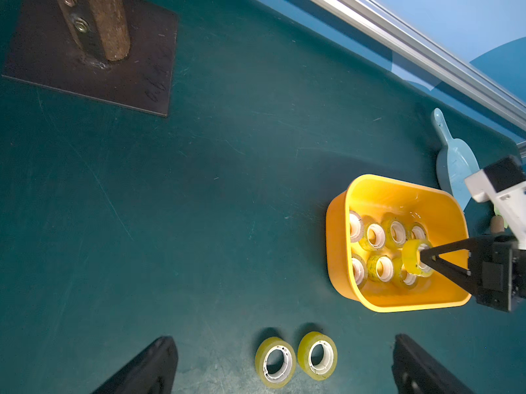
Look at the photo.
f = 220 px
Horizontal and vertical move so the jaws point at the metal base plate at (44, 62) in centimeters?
Left by 24.8cm; up by 11.2cm
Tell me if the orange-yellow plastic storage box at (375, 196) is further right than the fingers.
Yes
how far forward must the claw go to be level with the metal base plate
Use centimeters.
20.5cm
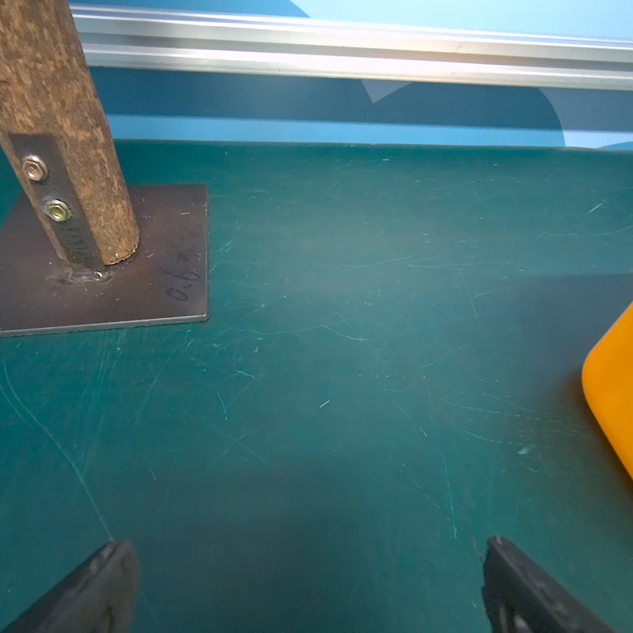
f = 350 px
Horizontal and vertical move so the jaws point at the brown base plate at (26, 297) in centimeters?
Left by 16.9cm; up by 1.2cm
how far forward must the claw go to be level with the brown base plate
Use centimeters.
13.5cm
